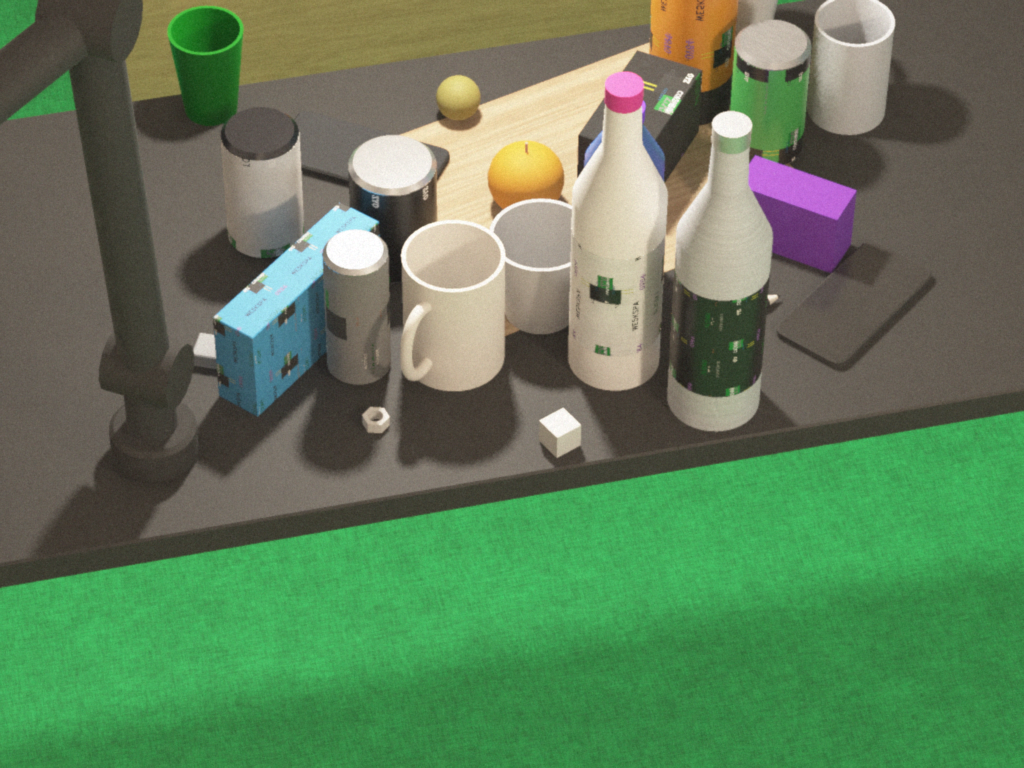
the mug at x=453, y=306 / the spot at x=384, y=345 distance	0.08 metres
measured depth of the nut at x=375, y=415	2.82 metres
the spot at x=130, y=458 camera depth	2.75 metres
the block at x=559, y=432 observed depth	2.78 metres
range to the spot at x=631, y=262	2.74 metres
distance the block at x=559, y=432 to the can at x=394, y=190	0.25 metres
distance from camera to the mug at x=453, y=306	2.77 metres
